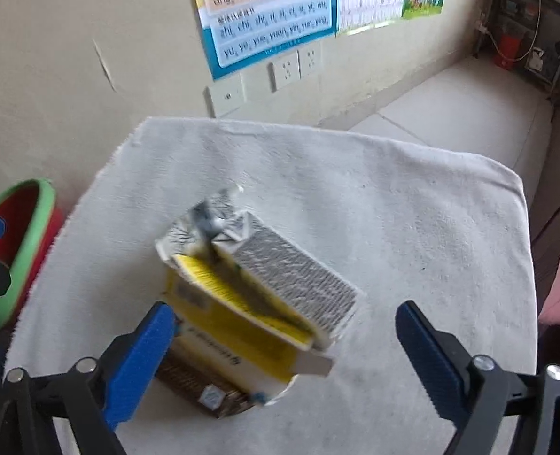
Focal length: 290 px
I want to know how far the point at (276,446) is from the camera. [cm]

16.9 centimeters

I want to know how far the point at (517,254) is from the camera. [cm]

22.7 centimeters

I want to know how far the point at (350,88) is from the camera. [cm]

87.9 centimeters

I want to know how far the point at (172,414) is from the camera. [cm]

18.5 centimeters

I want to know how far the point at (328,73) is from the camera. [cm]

76.1 centimeters

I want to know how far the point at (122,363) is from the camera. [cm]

7.2 centimeters

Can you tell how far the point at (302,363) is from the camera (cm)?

16.2 centimeters

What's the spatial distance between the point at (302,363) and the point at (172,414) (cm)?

12.4 centimeters

